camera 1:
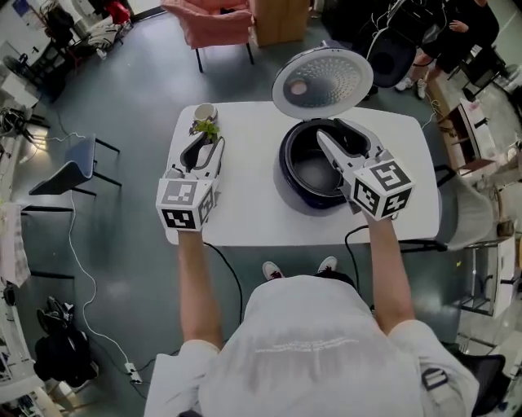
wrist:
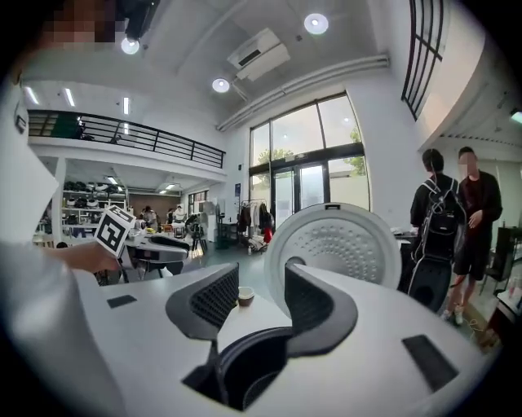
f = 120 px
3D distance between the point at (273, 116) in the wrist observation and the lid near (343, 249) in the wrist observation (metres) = 4.81
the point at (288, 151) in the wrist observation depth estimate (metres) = 3.48
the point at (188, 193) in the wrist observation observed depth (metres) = 6.78
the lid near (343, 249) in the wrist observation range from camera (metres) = 0.19
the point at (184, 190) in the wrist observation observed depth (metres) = 6.81
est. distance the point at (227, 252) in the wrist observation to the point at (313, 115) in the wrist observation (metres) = 4.71
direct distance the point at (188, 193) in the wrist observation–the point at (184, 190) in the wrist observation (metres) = 0.43
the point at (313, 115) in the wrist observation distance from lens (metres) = 2.98
